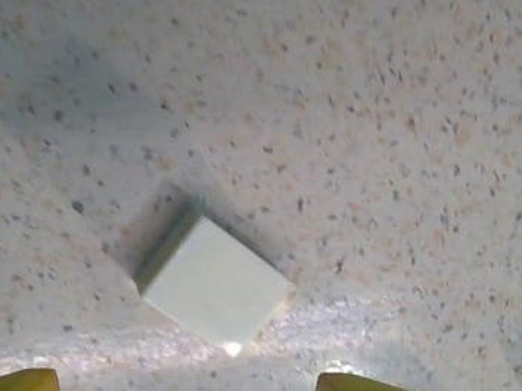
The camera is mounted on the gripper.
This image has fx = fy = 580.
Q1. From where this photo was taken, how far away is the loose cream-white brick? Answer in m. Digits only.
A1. 0.175

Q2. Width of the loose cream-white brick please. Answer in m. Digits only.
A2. 0.043

